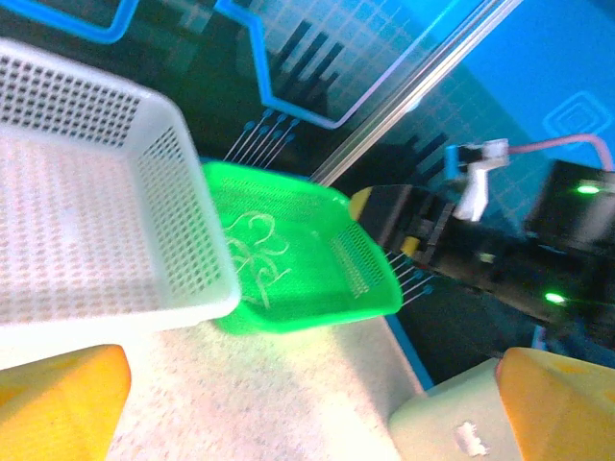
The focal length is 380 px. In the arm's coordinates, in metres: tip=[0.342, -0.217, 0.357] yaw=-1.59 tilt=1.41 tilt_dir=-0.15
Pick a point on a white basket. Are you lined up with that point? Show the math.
White basket: at (111, 240)
Spot straight below the gripper: below the picture
Gap right in the picture ≈ -0.055 m
Gap up in the picture ≈ 0.294 m
Picture right, in the arm's axes = (cos(yaw), sin(yaw)) = (cos(-1.59), sin(-1.59)) = (-0.019, -1.000)
Picture up, in the arm's axes = (-sin(yaw), cos(yaw)) = (1.000, -0.019)
Move = gap right × picture right + gap up × picture up = -0.055 × (-0.019, -1.000) + 0.294 × (1.000, -0.019) = (0.295, 0.049) m
Target = tip + move = (0.342, -0.217) + (0.295, 0.049) = (0.637, -0.168) m
Length of the move = √(0.295² + 0.049²) = 0.299 m
Lined up (within 0.02 m)? 0.299 ≥ 0.02, so no
